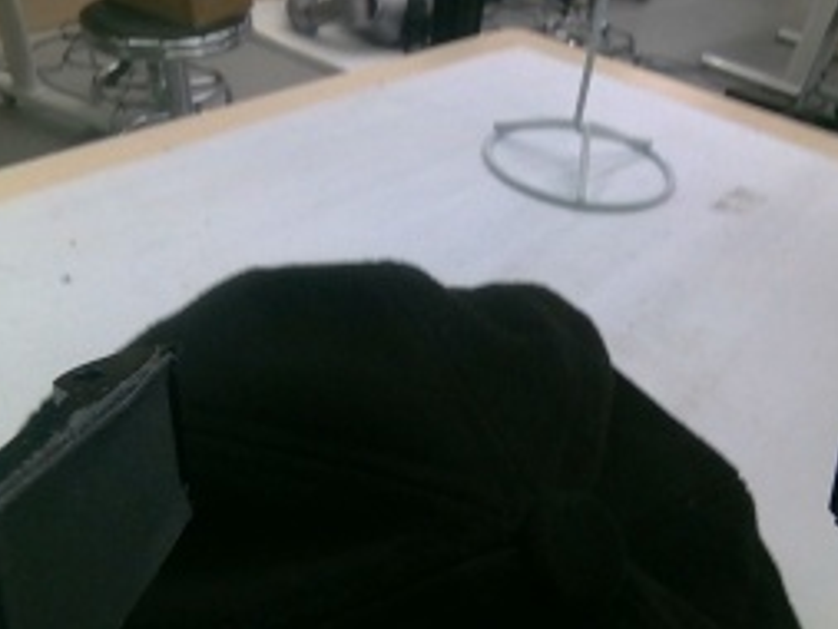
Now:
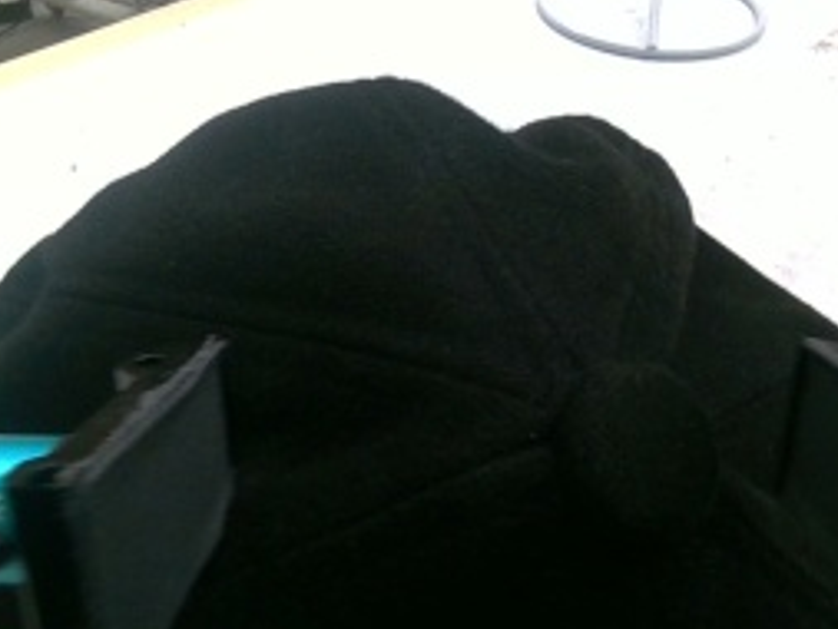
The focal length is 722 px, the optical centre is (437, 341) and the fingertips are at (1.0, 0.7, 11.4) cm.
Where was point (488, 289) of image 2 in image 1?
[472, 435]
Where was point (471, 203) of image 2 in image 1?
[457, 369]
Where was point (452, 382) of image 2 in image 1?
[450, 502]
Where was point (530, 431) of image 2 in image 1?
[503, 535]
